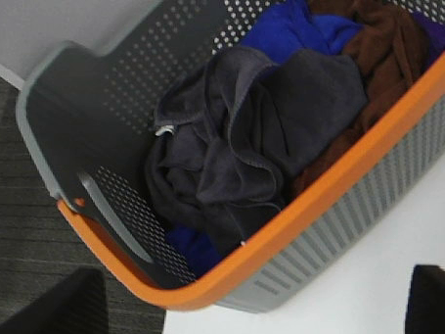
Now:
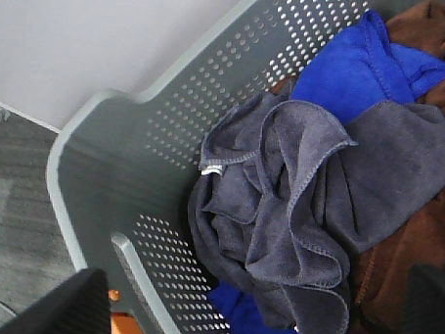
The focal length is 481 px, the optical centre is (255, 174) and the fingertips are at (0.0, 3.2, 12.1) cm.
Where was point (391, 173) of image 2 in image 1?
[313, 105]
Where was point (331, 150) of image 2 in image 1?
[258, 71]
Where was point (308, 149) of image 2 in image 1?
[242, 80]
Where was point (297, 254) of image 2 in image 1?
[238, 171]
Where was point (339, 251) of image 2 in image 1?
[274, 167]
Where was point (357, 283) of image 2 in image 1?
[291, 199]
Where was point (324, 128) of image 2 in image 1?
[254, 63]
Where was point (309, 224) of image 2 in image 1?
[248, 150]
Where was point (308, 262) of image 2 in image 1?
[248, 176]
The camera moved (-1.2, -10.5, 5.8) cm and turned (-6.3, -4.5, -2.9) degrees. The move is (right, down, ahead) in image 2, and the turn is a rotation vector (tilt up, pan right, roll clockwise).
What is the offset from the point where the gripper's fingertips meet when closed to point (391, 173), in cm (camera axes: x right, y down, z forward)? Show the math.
Same point in image 1: (313, 105)
Lens distortion: small
With the camera's turn undone = (313, 105) rotated by (6.3, 4.5, 2.9) degrees = (358, 53)
Parallax in y = 53 − 173 = -120 px
Pixels from centre = 53 − 174 = -121 px
Depth = (focal length × move down − pixels from centre × move ahead) / parallax = (481 × (-10.5) − (-121) × 5.8) / (-120) = (-5050.5 − (-701.8)) / (-120) = -4348.7 / (-120) = 36.2 cm
Right of the camera = (x − centre x) × depth / focal length = (391 − 255) × 36.2 / 481 = 10.2 cm
Down from the camera = (y − centre y) × depth / focal length = (173 − 174) × 36.2 / 481 = -0.1 cm
From the fingertips = (right, down, depth) − fingertips = (10.2, -0.1, 36.2) − (0.0, 3.2, 12.1) = (10.2, -3.3, 24.1) cm
Would closing now pinch that exact spot? no
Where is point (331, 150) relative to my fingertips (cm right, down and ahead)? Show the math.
Same point in image 1: (258, 71)
Lens distortion: small
With the camera's turn undone = (258, 71) rotated by (6.3, 4.5, 2.9) degrees = (303, 15)
Parallax in y = 15 − 150 = -135 px
Pixels from centre = 15 − 174 = -159 px
Depth = (focal length × move down − pixels from centre × move ahead) / parallax = (481 × (-10.5) − (-159) × 5.8) / (-135) = (-5050.5 − (-922.2)) / (-135) = -4128.3 / (-135) = 30.6 cm
Right of the camera = (x − centre x) × depth / focal length = (331 − 255) × 30.6 / 481 = 4.8 cm
Down from the camera = (y − centre y) × depth / focal length = (150 − 174) × 30.6 / 481 = -1.5 cm
From the fingertips = (right, down, depth) − fingertips = (4.8, -1.5, 30.6) − (0.0, 3.2, 12.1) = (4.8, -4.7, 18.5) cm
Would closing now pinch that exact spot? no
